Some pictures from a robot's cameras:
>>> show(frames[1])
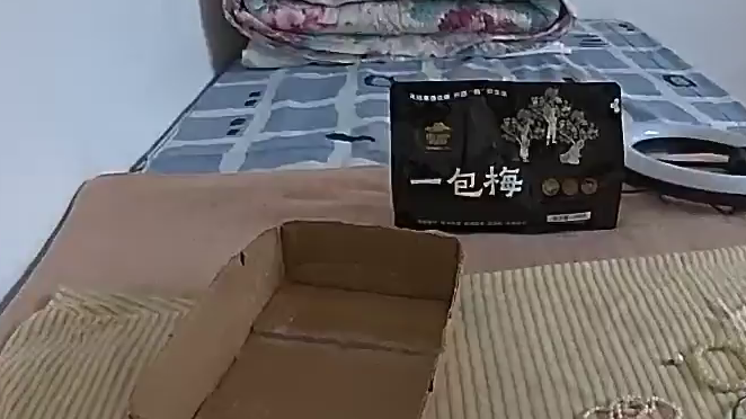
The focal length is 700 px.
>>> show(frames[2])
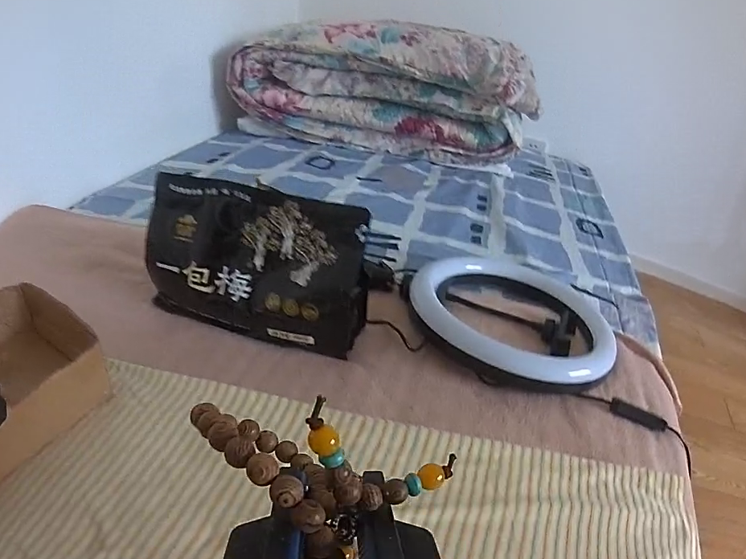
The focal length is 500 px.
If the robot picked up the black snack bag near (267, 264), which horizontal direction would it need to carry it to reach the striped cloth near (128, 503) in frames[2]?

Left

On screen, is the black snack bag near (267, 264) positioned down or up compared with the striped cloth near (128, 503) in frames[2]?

Up

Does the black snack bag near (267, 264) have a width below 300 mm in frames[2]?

Yes

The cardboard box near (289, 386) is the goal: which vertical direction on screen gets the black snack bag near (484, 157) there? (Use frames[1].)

Down

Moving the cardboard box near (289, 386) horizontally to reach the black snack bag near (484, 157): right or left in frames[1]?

Right

